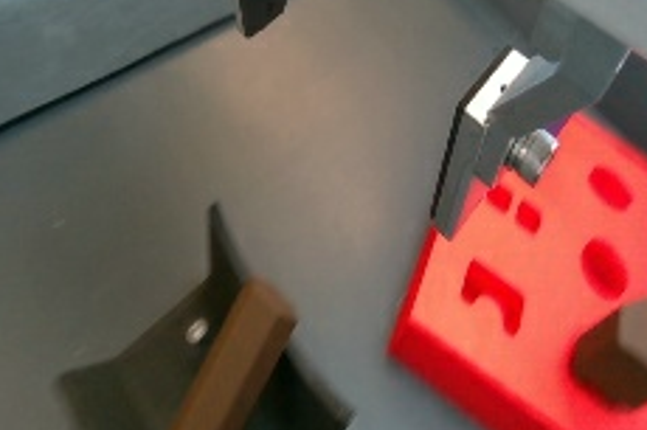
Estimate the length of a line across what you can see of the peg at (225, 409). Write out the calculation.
True size: about 3.1 cm
Edge pixels: (190, 391), (245, 419)
Size in the image = sqrt((245 - 190)^2 + (419 - 391)^2) = 62 px
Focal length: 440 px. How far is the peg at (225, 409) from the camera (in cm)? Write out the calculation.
Depth = focal length * true size / size in the image = 440 * 3.1 / 62 = 22.0 cm
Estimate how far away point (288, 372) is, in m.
0.255
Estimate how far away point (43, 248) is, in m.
0.300
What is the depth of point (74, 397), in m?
0.233
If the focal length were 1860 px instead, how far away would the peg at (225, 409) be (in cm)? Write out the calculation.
Depth = focal length * true size / size in the image = 1860 * 3.1 / 62 = 93.0 cm
